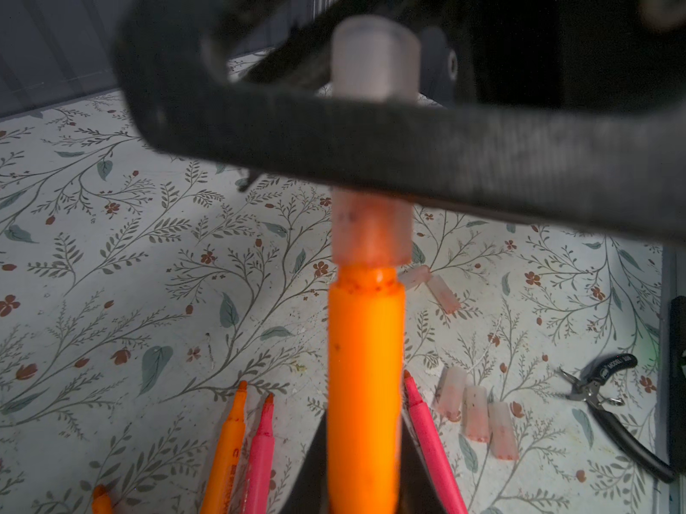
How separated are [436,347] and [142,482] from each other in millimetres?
226

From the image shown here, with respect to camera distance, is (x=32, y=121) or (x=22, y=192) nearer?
(x=22, y=192)

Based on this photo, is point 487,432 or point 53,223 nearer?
point 487,432

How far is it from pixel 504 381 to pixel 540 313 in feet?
0.30

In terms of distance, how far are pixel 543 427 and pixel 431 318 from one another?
0.12 m

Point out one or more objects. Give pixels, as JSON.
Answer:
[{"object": "pale pen cap", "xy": [371, 227]}, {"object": "orange pen", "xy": [366, 364]}]

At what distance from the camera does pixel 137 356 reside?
0.747 ft

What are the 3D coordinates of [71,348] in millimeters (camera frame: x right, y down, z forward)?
(-199, 63, 226)

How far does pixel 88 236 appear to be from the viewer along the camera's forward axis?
28.2 cm

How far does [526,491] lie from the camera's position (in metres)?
0.20

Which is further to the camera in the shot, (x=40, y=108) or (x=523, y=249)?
(x=40, y=108)

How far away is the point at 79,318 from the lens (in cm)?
23.9

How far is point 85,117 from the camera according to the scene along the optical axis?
14.87 inches

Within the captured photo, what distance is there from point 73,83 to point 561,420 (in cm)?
67.7

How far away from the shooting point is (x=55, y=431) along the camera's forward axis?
0.20 metres

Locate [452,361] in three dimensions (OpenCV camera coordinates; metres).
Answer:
(0.098, 0.086, 0.250)

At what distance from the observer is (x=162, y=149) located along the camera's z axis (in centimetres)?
4.3

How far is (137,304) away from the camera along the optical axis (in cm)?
25.0
